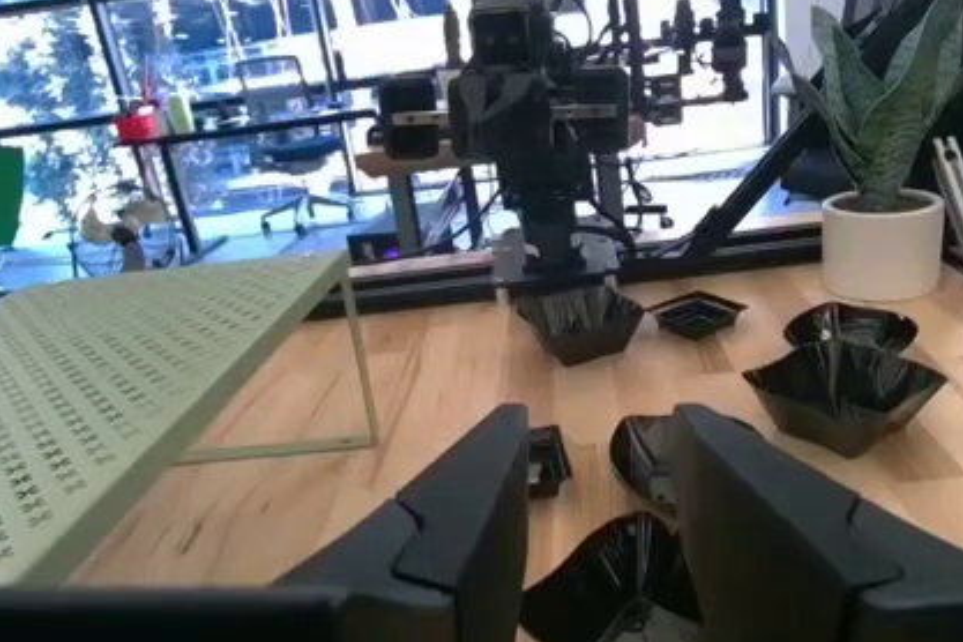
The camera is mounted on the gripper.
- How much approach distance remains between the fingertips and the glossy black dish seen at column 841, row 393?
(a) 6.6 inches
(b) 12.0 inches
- b
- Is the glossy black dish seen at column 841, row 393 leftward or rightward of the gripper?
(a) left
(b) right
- b
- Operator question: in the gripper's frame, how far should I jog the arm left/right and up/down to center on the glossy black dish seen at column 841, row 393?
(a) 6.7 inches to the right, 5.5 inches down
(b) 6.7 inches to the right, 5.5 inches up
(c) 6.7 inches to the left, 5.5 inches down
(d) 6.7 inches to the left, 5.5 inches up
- a
